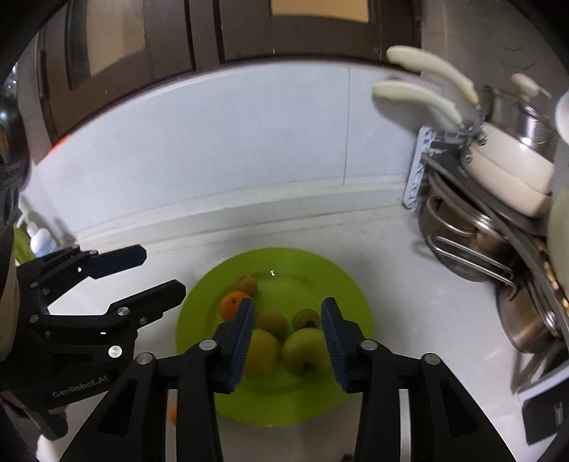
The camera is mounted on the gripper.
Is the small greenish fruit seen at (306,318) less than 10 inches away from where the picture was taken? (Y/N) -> Y.
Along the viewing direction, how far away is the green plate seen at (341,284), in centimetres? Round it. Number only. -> 25
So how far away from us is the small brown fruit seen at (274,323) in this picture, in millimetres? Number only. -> 210
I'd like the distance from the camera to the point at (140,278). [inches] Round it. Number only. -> 12
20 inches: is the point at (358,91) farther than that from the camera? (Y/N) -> N.
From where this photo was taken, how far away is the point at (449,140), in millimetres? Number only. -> 264
